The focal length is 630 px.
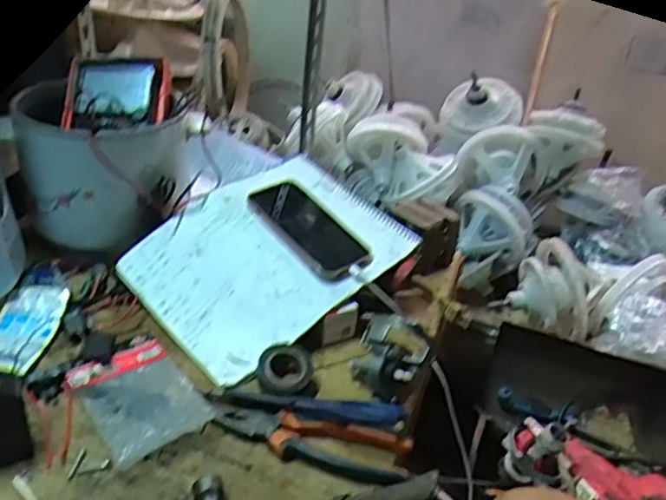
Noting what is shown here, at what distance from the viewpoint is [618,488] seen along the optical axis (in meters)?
0.790

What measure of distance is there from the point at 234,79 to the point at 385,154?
0.416 meters

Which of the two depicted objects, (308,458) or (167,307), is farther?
(167,307)

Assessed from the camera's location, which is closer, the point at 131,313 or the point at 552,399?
the point at 131,313

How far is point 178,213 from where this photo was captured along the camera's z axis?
0.776m

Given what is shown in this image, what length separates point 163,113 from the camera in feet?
2.703

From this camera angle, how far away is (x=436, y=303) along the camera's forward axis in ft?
2.637

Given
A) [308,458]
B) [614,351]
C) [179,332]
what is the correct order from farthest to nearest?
[614,351] → [179,332] → [308,458]

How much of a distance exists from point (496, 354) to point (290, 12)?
2.693 feet

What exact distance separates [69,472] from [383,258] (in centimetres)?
39.8

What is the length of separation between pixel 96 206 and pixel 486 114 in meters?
0.713

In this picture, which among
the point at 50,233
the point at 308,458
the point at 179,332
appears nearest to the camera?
the point at 308,458

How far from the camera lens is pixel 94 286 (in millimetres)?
737

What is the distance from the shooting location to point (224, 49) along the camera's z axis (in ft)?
3.951

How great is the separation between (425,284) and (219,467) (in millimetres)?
387

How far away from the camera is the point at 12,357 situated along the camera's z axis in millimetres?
636

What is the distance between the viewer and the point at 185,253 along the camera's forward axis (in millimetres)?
740

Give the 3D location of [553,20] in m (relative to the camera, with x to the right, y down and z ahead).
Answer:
(0.445, -0.462, 1.260)

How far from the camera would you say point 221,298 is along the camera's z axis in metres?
0.716

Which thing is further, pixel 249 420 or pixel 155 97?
pixel 155 97

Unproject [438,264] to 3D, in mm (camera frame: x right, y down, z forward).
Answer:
(148, 20, 880)

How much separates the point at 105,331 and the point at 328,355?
0.254 meters

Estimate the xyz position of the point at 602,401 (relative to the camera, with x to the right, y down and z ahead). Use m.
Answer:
(0.406, 0.228, 0.942)
